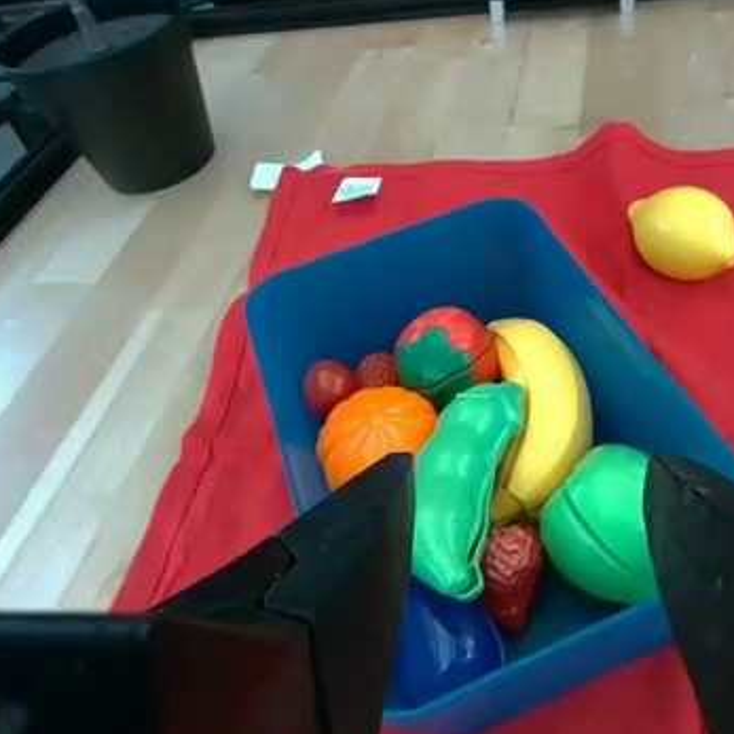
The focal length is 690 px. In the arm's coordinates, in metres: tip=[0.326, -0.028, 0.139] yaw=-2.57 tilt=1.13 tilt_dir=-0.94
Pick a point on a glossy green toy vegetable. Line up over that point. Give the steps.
Glossy green toy vegetable: pixel (481, 421)
Spot straight below the gripper: (535, 679)
Error right in the image ≈ -0.013 m
Error up in the image ≈ 0.093 m
Image right, in the arm's axes = (cos(yaw), sin(yaw)) = (cos(-2.57), sin(-2.57)) = (-0.841, -0.541)
Image up, in the arm's axes = (-sin(yaw), cos(yaw)) = (0.541, -0.841)
Move = error right · image right + error up · image up = -0.013 · (-0.841, -0.541) + 0.093 · (0.541, -0.841) = (0.061, -0.071) m
Target = tip + move = (0.326, -0.028) + (0.061, -0.071) = (0.387, -0.099) m
Distance to move = √(0.061² + (-0.071)²) = 0.094 m
Lined up before the move (within 0.02 m)? 0.094 ≥ 0.02, so no
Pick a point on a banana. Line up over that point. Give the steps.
Banana: pixel (538, 362)
Spot straight below the gripper: (535, 679)
Error right in the image ≈ 0.010 m
Error up in the image ≈ 0.132 m
Image right, in the arm's axes = (cos(yaw), sin(yaw)) = (cos(-2.57), sin(-2.57)) = (-0.841, -0.541)
Image up, in the arm's axes = (-sin(yaw), cos(yaw)) = (0.541, -0.841)
Move = error right · image right + error up · image up = 0.010 · (-0.841, -0.541) + 0.132 · (0.541, -0.841) = (0.063, -0.116) m
Target = tip + move = (0.326, -0.028) + (0.063, -0.116) = (0.389, -0.144) m
Distance to move = √(0.063² + (-0.116)²) = 0.132 m
Lined up before the move (within 0.02 m)? 0.132 ≥ 0.02, so no
